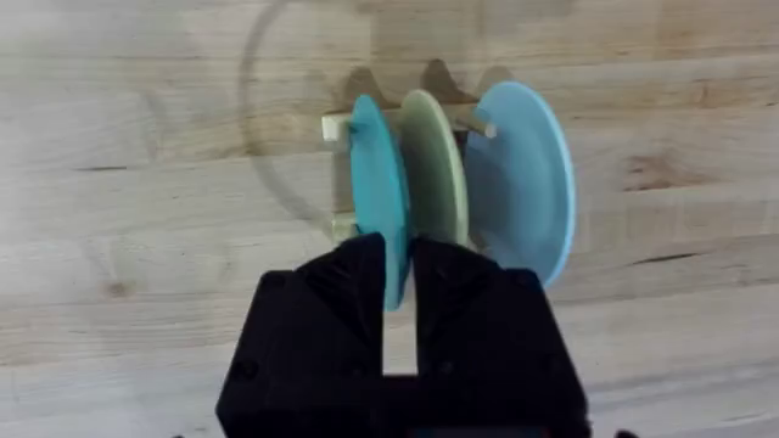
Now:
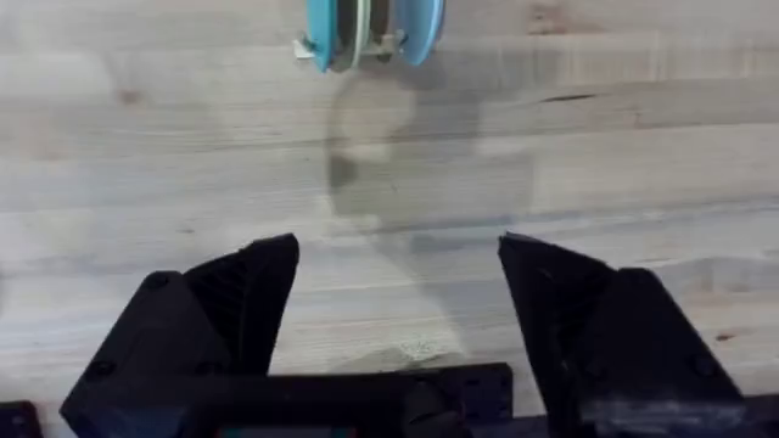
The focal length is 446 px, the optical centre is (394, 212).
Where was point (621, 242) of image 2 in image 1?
[707, 403]
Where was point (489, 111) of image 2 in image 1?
[570, 278]
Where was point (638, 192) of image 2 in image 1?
[733, 352]
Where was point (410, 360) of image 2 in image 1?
out of view
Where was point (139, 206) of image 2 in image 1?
[139, 406]
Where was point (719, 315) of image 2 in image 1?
out of view
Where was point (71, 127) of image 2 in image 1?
[43, 327]
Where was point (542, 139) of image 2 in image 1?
[629, 304]
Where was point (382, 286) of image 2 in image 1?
out of view
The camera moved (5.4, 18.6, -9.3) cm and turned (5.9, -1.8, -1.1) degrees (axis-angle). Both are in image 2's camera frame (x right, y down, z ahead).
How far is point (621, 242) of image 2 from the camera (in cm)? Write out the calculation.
Same point in image 1: (707, 403)
Lens distortion: small
Corrected for the turn = (707, 403) rotated by (-5.9, 1.8, 1.1) degrees = (742, 472)
Disparity in y = 472 - 242 = 230 px
Pixels from centre = 472 - 212 = 260 px
Depth = (focal length * move down - pixels from centre * move ahead) / disparity = (446 * 18.6 - 260 * (-9.3)) / 230 = (8295.6 - (-2418)) / 230 = 10713.6 / 230 = 46.6 cm
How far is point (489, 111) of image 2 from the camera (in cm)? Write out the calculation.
Same point in image 1: (570, 278)
Lens distortion: small
Corrected for the turn = (570, 278) rotated by (-5.9, 1.8, 1.1) degrees = (589, 331)
Disparity in y = 331 - 111 = 220 px
Pixels from centre = 331 - 212 = 119 px
Depth = (focal length * move down - pixels from centre * move ahead) / disparity = (446 * 18.6 - 119 * (-9.3)) / 220 = (8295.6 - (-1106.7)) / 220 = 9402.3 / 220 = 42.7 cm
